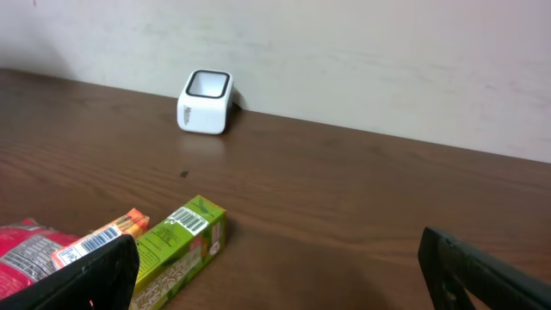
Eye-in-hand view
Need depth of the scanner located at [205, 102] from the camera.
I'd say 47.5 cm.
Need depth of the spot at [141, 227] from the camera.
I'd say 24.3 cm.
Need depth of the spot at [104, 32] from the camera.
I'd say 59.9 cm.
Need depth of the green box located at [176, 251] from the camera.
I'd say 21.7 cm.
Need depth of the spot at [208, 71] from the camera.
I'd say 53.3 cm.
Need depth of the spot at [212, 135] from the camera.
I'd say 50.4 cm.
